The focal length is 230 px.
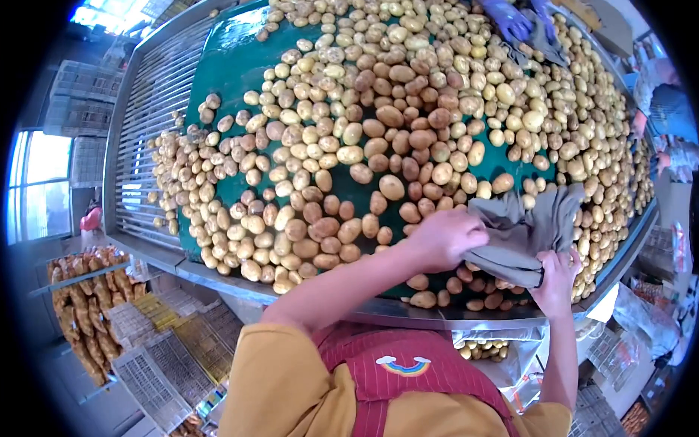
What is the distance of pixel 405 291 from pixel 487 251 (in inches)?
8.59

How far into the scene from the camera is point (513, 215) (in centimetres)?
39.4

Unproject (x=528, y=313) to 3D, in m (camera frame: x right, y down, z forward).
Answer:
(0.443, 0.235, 0.402)

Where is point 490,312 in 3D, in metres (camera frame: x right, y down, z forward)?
(0.320, 0.214, 0.420)

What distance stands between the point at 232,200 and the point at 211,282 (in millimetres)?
215

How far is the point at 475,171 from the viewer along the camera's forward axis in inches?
17.15

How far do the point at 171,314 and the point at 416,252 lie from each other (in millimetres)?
2181

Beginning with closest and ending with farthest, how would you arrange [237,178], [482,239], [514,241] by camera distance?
[482,239], [514,241], [237,178]

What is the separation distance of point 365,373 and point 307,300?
0.141 m

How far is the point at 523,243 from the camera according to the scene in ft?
1.303

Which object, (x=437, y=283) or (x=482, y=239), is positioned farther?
(x=437, y=283)

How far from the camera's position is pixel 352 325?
1.583 ft

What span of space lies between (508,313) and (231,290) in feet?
2.172

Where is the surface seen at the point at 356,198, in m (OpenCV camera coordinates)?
(0.016, -0.044, 0.502)

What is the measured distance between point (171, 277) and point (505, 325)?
2898mm

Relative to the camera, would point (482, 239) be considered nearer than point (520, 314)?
Yes

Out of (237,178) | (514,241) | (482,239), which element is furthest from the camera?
(237,178)

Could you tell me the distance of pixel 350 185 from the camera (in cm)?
50.5

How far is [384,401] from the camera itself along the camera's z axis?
6.50 inches

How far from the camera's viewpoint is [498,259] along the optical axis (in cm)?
30.9

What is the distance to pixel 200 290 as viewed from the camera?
1.756 m

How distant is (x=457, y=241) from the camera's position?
0.985 feet
